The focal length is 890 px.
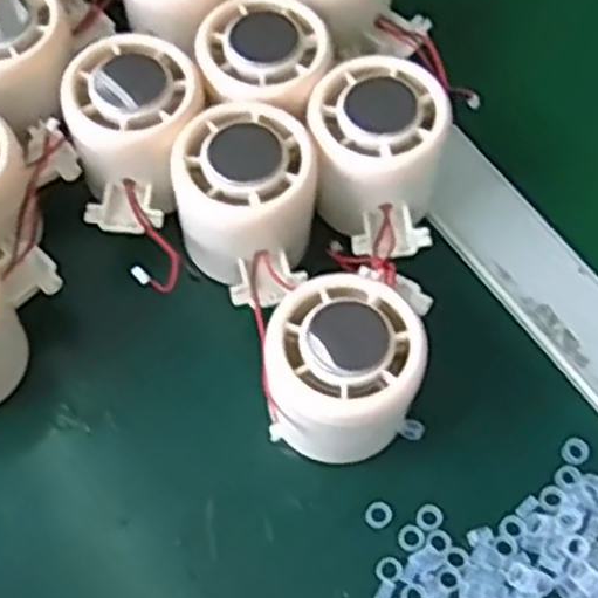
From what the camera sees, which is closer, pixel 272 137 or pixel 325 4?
pixel 272 137

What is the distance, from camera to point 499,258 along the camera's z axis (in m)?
0.390

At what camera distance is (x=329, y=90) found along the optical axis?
1.191 feet

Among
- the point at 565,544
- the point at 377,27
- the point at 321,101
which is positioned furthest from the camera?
the point at 377,27

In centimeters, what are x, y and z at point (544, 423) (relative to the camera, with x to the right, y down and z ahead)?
(9.7, 4.9, 35.1)

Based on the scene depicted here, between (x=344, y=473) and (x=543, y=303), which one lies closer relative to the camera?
(x=344, y=473)

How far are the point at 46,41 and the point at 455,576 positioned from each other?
266 millimetres

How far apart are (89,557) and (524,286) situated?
212mm

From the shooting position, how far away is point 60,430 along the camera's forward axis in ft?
1.125

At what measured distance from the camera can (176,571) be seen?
0.319 meters

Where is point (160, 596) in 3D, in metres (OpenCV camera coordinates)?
(-0.051, 0.109, 0.315)

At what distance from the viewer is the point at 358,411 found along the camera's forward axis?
11.82 inches

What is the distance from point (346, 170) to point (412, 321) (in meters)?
0.072

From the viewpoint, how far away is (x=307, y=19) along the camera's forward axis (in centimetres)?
38.2

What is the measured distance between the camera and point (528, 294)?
38.3cm

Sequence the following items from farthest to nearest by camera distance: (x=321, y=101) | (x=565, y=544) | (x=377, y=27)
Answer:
(x=377, y=27)
(x=321, y=101)
(x=565, y=544)

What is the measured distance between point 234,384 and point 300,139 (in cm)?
10.3

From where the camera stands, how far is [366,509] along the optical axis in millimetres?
332

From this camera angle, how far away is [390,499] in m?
0.335

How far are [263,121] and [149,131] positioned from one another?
45 mm

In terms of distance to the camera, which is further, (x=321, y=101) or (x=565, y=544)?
(x=321, y=101)

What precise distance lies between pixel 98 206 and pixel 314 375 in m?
0.122

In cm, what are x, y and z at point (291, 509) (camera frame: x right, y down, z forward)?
(-0.3, 8.0, 33.2)
